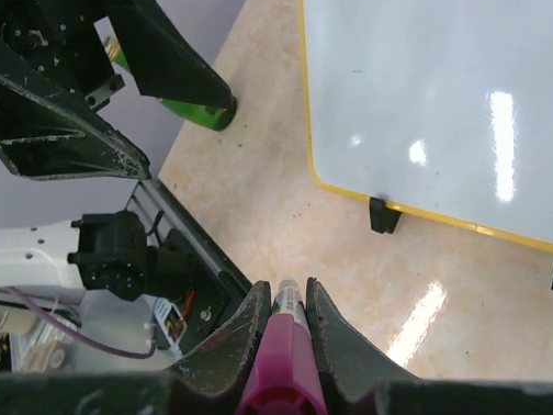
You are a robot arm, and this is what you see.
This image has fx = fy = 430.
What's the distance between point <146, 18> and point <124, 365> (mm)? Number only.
540
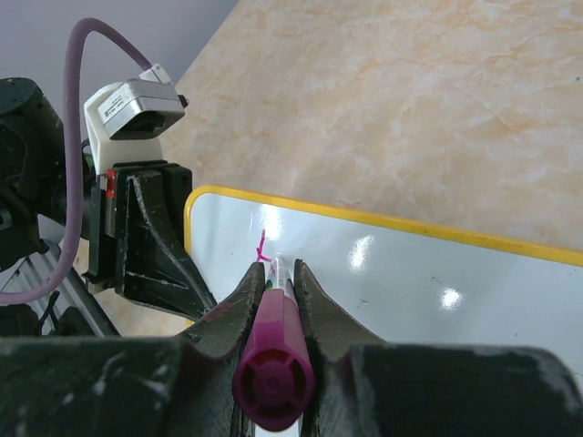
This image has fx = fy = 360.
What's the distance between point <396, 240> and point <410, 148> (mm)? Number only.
249
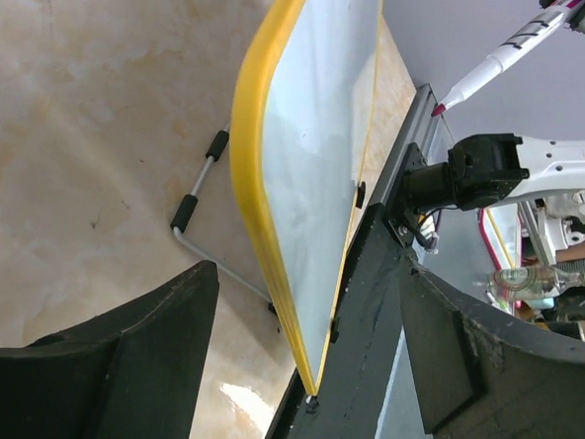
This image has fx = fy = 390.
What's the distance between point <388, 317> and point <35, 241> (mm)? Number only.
370
